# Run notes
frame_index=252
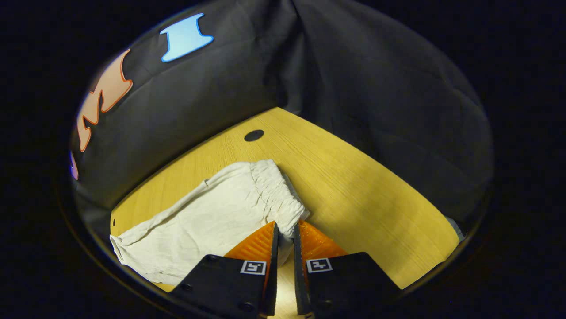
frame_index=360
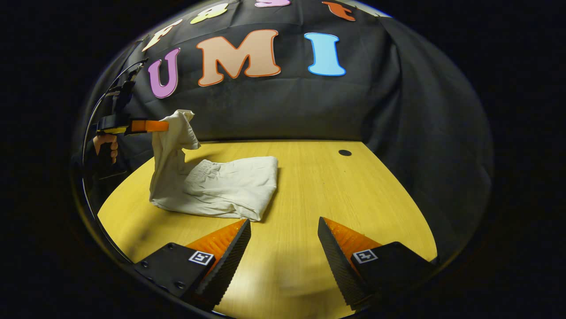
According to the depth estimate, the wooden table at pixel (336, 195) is 33.4 cm from the camera.
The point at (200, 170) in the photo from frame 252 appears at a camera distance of 29.9 cm.
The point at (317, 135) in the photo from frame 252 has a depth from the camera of 29.2 cm.
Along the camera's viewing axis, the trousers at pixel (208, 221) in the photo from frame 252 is 17.0 cm out.
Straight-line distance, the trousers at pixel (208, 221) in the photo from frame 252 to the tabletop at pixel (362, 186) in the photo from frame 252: 23.1 cm.
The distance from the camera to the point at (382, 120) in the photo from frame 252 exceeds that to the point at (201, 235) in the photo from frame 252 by 17.8 cm.
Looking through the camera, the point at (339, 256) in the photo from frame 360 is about 7.1 cm away.
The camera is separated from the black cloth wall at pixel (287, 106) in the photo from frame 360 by 57.1 cm.
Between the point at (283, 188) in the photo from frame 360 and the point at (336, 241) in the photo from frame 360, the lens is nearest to the point at (336, 241) in the photo from frame 360.
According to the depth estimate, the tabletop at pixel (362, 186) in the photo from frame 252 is 17.7 cm from the camera.
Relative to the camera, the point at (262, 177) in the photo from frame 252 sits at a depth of 18.7 cm.
